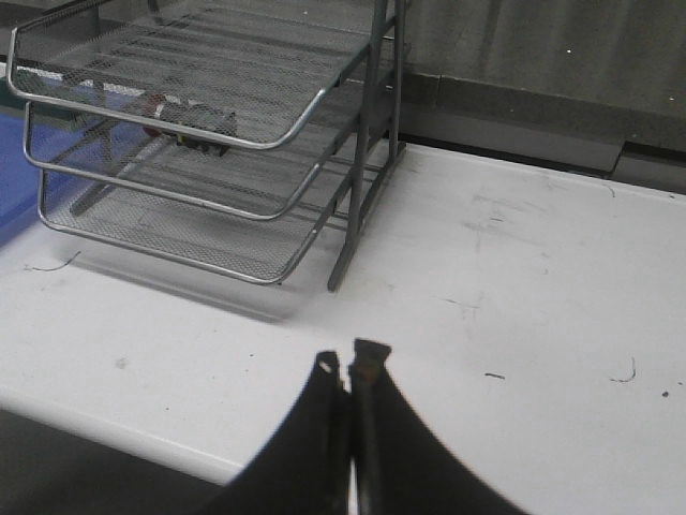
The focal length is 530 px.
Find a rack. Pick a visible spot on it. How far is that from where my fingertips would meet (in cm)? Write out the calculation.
Where the fingertips would meet: at (353, 390), depth ~ 11.7 cm
Rack: at (232, 118), depth ~ 38.8 cm
Forward = object depth - fingertip depth = 38.8 - 11.7 = 27.1 cm
Right of the fingertips ~ -8.2 cm
Down from the fingertips ~ -12.5 cm
Straight-line distance = sqrt(forward**2 + right**2 + down**2) = sqrt(27.1**2 + (-8.2)**2 + (-12.5)**2) = 30.9 cm
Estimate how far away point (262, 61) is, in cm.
47.7
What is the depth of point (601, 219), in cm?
58.6
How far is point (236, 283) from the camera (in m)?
0.479
